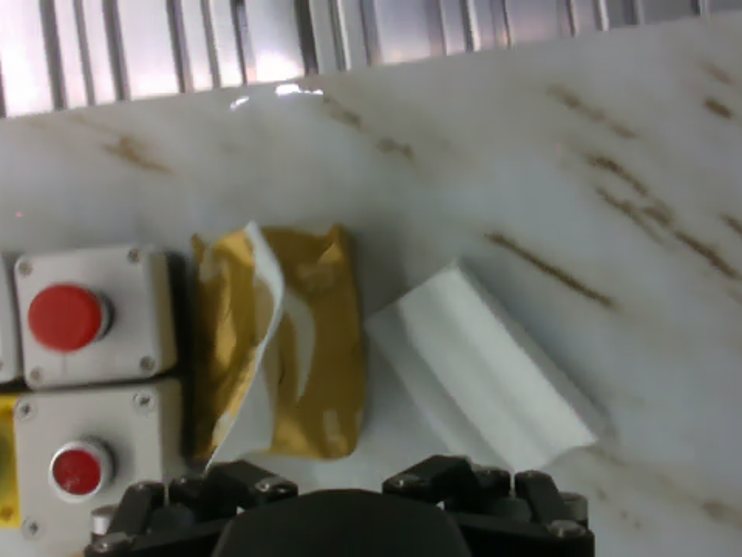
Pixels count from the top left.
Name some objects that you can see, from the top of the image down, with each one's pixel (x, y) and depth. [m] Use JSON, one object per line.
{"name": "gold tissue packet", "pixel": [280, 369], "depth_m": 0.361}
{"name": "white folded tissue", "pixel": [475, 376], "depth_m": 0.416}

